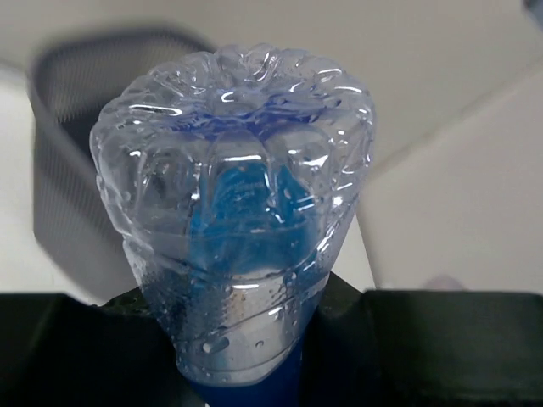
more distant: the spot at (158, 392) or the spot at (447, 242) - the spot at (447, 242)
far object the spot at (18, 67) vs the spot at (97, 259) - the spot at (18, 67)
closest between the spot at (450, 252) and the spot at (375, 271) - the spot at (450, 252)
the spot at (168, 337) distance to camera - 7 centimetres
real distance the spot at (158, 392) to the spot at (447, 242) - 82 centimetres
